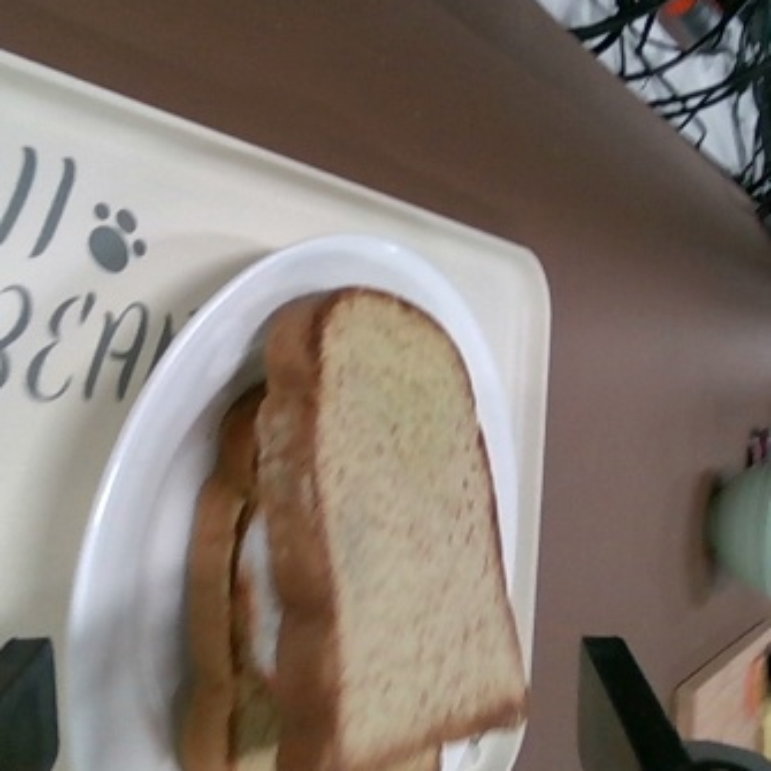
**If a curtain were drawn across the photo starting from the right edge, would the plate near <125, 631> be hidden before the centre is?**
no

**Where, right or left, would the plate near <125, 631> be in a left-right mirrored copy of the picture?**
right

